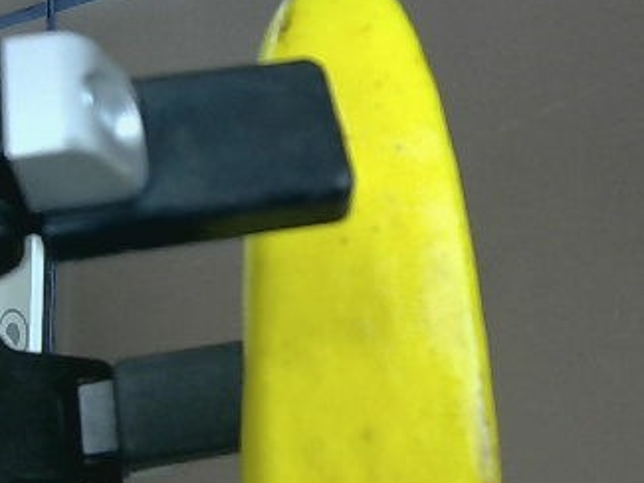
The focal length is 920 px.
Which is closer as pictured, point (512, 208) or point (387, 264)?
point (387, 264)

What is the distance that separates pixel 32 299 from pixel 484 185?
0.331 meters

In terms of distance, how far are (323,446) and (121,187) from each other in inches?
1.80

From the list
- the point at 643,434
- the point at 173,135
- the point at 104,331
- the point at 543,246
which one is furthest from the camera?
the point at 104,331

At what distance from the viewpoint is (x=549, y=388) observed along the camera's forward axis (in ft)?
1.304

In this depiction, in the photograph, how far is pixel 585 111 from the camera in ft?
1.282

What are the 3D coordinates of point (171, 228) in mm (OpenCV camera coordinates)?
(-20, -2, 121)

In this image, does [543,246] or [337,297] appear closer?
[337,297]

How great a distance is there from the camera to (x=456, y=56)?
0.427 meters

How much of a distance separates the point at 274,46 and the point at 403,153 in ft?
0.103

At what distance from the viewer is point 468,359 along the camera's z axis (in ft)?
0.418

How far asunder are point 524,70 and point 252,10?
0.166m

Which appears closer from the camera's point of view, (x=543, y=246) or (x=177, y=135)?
(x=177, y=135)

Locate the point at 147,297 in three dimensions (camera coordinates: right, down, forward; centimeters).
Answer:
(-10.4, 3.4, 54.4)

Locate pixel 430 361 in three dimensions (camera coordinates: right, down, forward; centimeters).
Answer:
(1.5, 1.7, 12.8)

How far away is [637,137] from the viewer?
1.241 ft

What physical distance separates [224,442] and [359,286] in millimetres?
101

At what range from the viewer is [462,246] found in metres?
0.133

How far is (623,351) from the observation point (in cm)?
38.0

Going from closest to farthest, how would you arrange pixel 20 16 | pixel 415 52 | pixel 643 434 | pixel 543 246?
pixel 415 52
pixel 643 434
pixel 543 246
pixel 20 16

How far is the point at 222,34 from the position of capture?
0.513 meters

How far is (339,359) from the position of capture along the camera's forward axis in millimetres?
130

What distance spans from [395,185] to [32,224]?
0.174 feet
